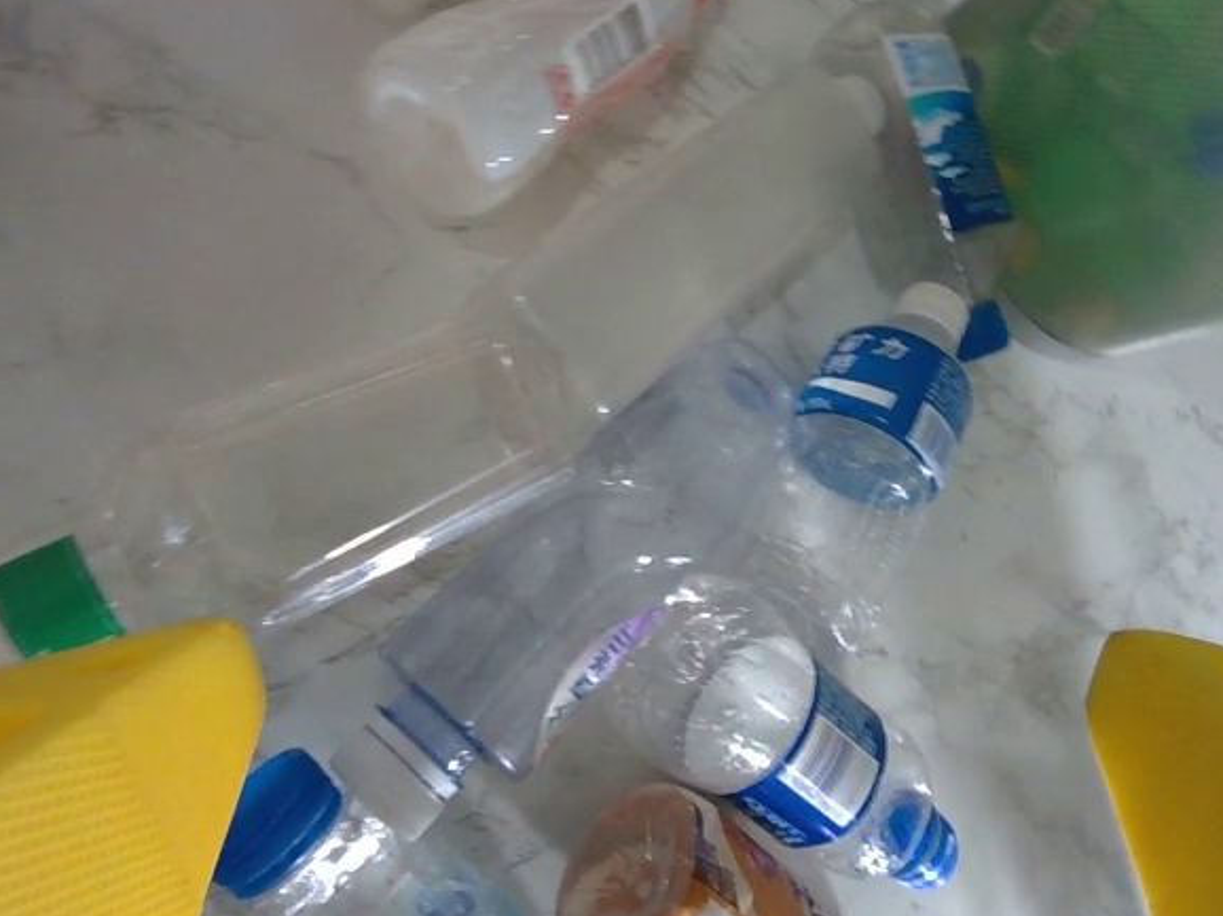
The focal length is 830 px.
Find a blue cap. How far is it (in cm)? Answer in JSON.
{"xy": [290, 804], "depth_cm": 20.0}
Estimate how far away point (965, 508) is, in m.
0.398
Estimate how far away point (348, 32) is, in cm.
28.0
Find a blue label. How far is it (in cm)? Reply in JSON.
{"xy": [811, 800], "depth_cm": 26.1}
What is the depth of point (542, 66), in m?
0.249
